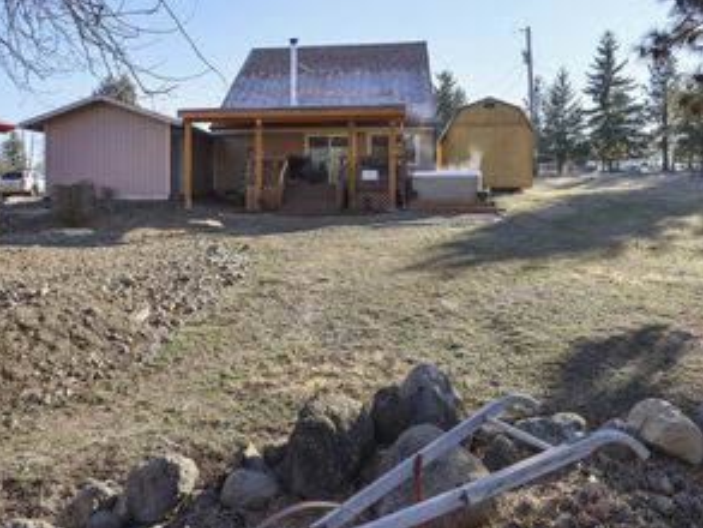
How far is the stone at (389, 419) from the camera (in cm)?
294.9
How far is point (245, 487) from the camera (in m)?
2.614
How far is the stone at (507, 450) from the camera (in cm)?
265.2
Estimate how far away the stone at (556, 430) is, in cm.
285.4
